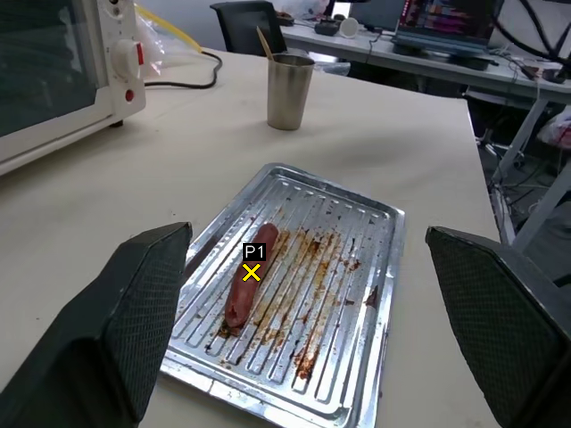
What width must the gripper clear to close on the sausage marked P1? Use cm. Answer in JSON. {"result_cm": 1.8}
